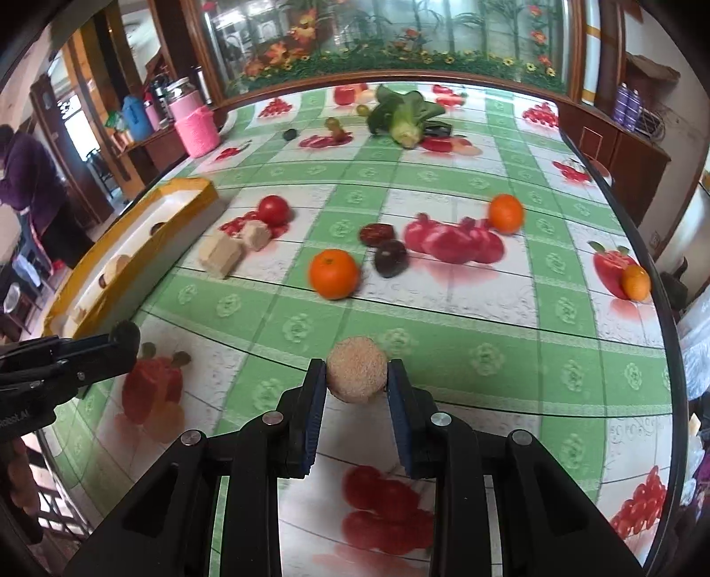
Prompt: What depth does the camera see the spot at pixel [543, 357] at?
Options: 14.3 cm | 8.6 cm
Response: 14.3 cm

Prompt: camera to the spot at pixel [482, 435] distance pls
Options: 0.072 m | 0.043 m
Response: 0.072 m

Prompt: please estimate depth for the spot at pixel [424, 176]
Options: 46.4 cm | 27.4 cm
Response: 27.4 cm

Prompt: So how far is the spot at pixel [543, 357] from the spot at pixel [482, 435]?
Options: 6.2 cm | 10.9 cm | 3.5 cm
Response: 10.9 cm

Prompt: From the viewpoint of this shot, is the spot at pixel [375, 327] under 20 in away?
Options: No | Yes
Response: Yes

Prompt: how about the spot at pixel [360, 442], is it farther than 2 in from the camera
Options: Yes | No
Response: Yes

